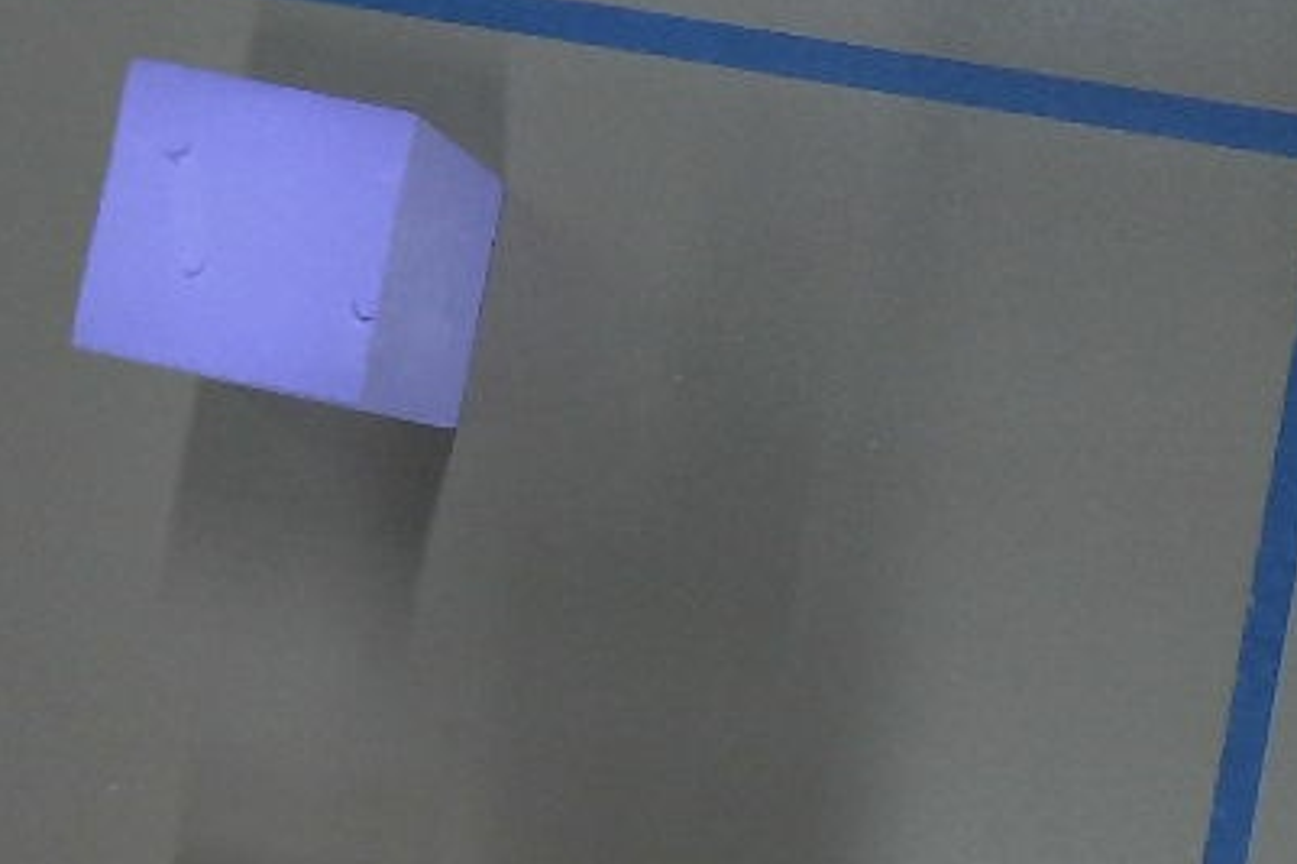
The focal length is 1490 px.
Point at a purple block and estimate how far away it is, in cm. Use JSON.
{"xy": [295, 241], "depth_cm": 29.9}
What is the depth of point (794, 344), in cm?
35.5
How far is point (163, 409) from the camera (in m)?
0.36
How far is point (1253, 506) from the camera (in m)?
0.35
